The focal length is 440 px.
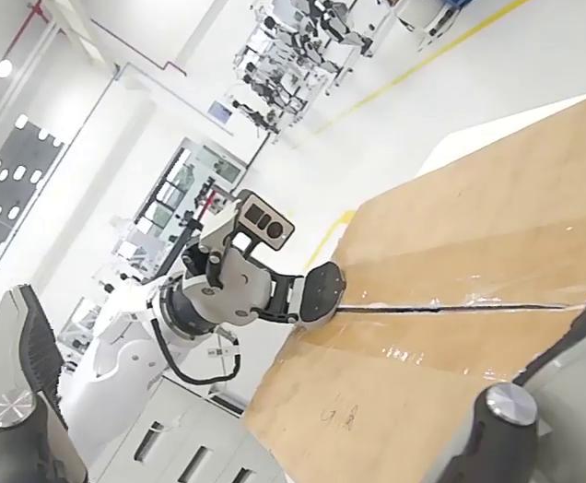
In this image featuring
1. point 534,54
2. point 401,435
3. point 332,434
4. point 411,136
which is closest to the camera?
point 401,435

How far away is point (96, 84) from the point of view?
5.366 meters

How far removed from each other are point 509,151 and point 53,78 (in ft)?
20.130

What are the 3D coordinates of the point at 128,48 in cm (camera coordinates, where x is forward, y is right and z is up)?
(536.5, -203.0, 231.2)

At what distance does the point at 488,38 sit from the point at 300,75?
2.914 m

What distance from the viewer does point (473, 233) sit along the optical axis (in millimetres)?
261

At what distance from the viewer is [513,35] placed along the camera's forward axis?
88.10 inches

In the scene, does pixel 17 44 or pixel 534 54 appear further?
pixel 17 44

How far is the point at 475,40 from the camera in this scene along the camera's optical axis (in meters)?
2.565

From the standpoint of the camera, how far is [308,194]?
11.959 feet

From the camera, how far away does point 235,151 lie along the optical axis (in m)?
5.752

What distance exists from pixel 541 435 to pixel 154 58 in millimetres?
6043

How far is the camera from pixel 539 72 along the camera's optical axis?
1.871 m

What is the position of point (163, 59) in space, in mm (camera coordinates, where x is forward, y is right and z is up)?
(5441, -1608, 2181)

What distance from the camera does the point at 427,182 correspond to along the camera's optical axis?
13.86 inches

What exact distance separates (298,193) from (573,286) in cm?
372.3

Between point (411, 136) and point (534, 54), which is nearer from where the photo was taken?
point (534, 54)

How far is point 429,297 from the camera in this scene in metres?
0.263

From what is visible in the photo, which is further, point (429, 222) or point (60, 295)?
point (60, 295)

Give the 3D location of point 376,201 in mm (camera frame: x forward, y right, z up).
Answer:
(431, 76, 31)

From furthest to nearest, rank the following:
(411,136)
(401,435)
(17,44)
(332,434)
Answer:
(17,44)
(411,136)
(332,434)
(401,435)

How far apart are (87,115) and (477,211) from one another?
19.343ft

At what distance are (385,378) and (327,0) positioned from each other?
502.6cm
